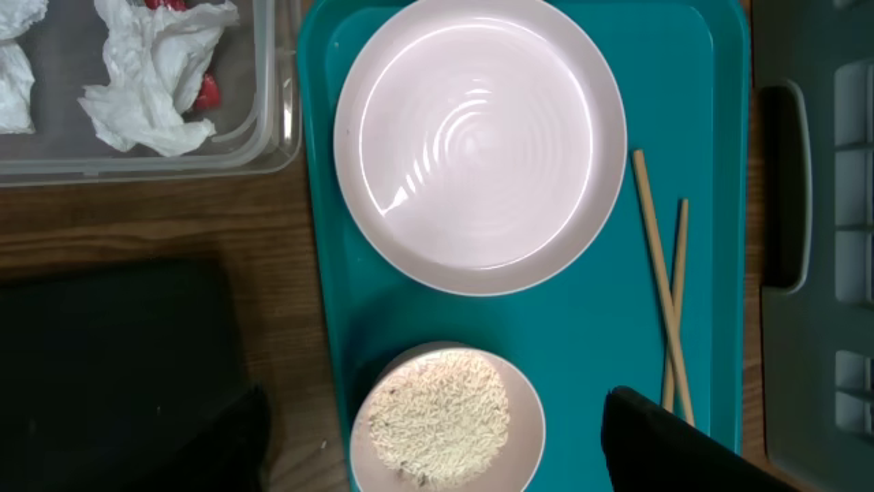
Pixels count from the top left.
* **the white plate at pixel (481, 123) offset from gripper (L/R):** Right 0.03 metres.
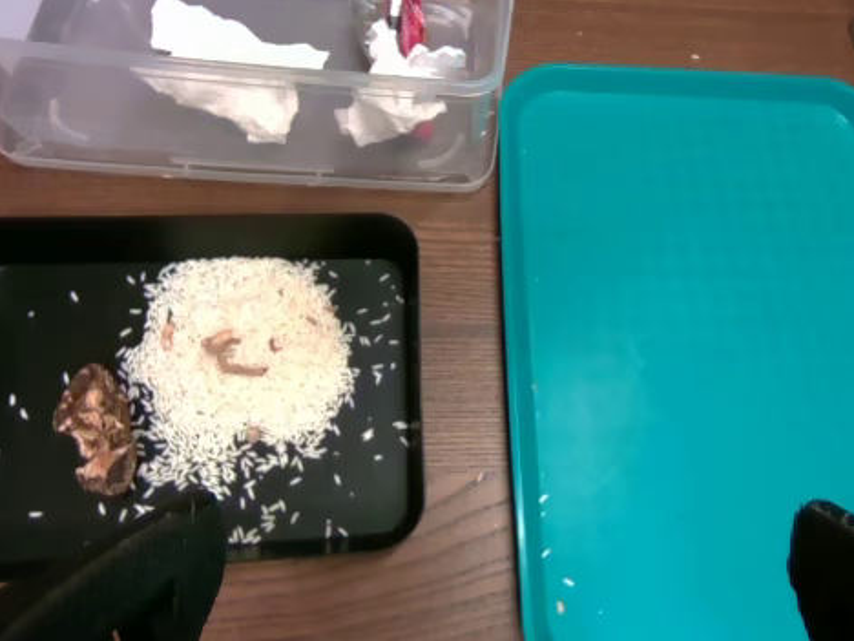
* **the black tray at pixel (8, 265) offset from gripper (L/R):** Left 0.30 metres.
